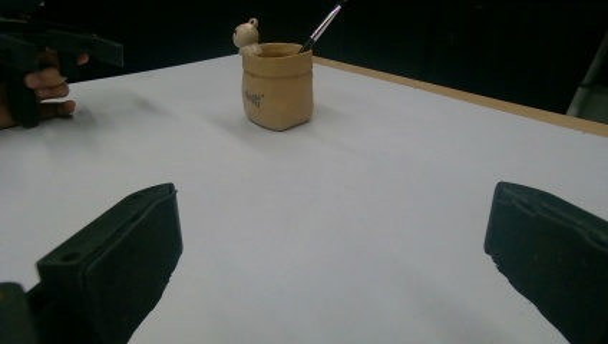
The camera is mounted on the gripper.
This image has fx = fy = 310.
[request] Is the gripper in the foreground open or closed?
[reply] It is open.
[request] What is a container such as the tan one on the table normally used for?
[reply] Holding pens and similar items
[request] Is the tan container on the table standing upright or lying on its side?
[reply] The tan container is standing upright.
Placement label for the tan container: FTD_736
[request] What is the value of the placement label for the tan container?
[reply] FTD_736
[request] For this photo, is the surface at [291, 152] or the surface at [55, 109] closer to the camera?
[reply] The surface at [291, 152]
